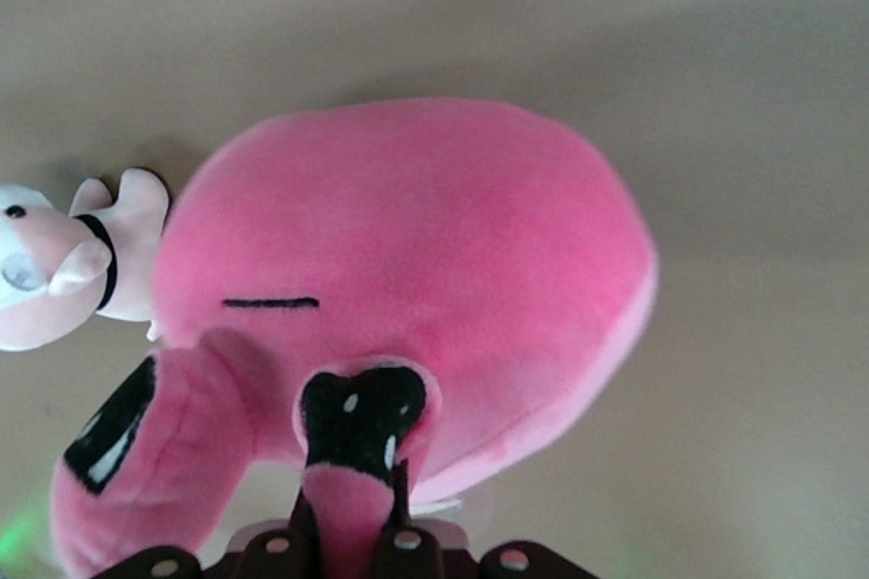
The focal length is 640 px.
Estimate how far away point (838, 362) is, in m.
0.434
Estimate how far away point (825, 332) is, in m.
0.427
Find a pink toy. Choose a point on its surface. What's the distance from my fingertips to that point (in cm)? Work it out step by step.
Where the fingertips would meet: pixel (357, 490), depth ≈ 16.4 cm
Pink toy: pixel (416, 281), depth ≈ 18.4 cm
Forward = object depth − fingertip depth = 18.4 − 16.4 = 2.0 cm
Right of the fingertips ≈ 1.6 cm
Down from the fingertips ≈ -5.3 cm
Total distance = √(forward² + right² + down²) = √(2.0² + 1.6² + (-5.3)²) = 5.9 cm
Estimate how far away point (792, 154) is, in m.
0.379
